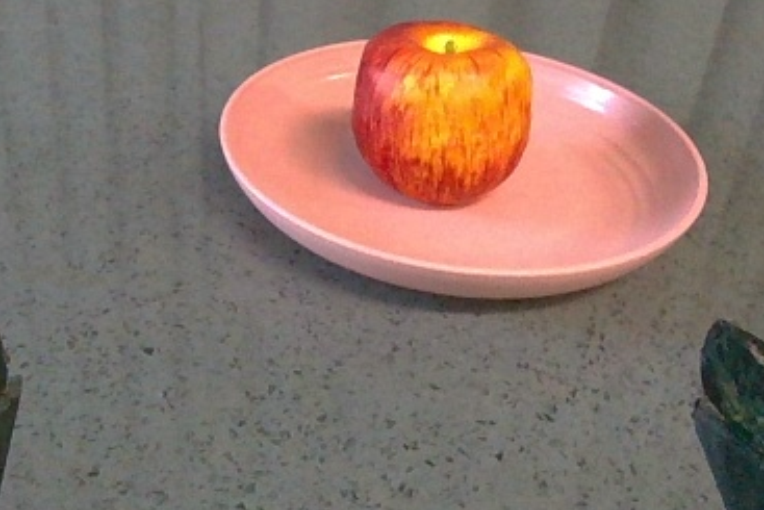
[request] If I add a logo on one half, which half keeps it off the part of the plate seen at (608, 184), right or left?
[reply] left
[request] Which side of the photo is the plate seen at (608, 184) on, right or left?
[reply] right
